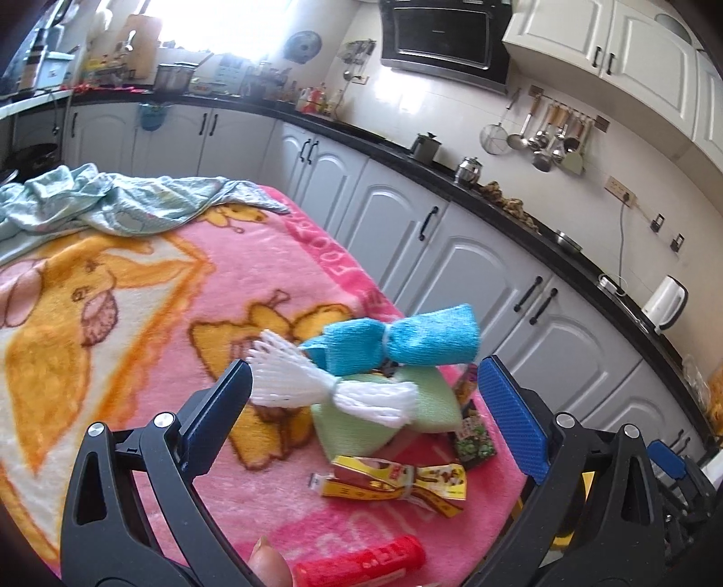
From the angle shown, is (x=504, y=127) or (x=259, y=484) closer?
(x=259, y=484)

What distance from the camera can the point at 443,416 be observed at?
0.22m

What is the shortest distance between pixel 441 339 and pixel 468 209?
0.66 m

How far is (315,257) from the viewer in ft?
1.53

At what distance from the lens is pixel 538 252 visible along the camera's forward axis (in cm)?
65.3

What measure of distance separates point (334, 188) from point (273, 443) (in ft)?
3.75

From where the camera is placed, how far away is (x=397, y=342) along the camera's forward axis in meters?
0.25

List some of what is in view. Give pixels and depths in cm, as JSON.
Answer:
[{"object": "pink blanket", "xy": [136, 289], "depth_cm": 24.2}]

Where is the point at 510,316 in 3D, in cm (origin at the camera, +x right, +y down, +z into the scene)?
(44.9, 9.0, 75.0)

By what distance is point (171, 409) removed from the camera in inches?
6.73

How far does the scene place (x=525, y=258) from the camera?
0.70 meters

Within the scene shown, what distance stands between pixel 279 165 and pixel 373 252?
85.4 centimetres

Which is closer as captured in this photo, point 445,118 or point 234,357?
point 234,357

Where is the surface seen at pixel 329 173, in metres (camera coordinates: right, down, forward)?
(-0.146, -0.518, 1.194)

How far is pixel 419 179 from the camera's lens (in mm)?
886

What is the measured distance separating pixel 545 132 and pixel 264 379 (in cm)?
146.2

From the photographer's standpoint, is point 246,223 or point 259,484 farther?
point 246,223

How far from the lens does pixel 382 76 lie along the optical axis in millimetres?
1521
